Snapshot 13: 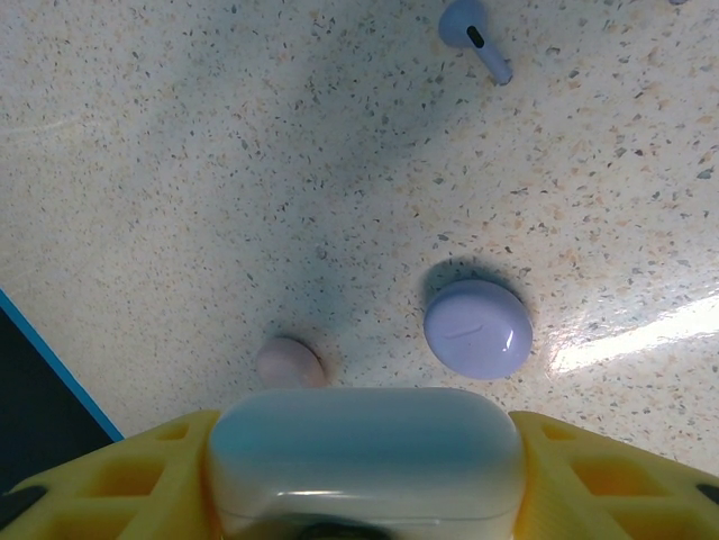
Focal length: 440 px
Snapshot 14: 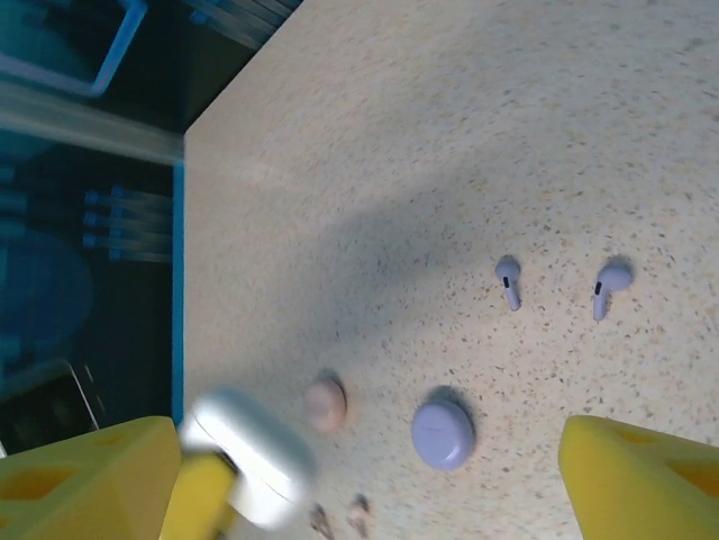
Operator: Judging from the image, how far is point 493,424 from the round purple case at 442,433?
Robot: roughly 3.6 centimetres
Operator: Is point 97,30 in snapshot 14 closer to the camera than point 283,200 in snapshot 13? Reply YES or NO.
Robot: NO
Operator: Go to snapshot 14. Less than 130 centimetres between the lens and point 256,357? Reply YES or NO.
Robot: YES
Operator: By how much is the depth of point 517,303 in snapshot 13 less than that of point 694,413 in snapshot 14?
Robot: 3.0 centimetres
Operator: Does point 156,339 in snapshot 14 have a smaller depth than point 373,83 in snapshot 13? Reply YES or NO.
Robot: NO
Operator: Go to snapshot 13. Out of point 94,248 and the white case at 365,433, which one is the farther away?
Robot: point 94,248
